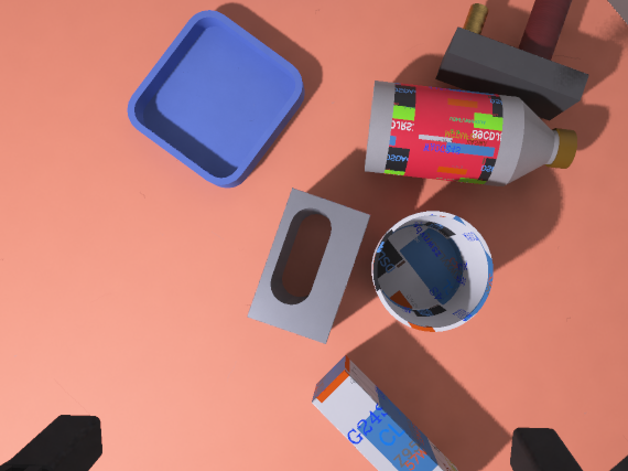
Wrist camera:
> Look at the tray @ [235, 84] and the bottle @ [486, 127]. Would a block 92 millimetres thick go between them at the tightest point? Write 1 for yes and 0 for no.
0
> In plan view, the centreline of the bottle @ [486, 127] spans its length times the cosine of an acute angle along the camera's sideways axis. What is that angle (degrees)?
7°
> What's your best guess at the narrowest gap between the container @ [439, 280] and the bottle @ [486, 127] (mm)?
31 millimetres
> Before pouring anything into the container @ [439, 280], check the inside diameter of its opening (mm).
75 millimetres
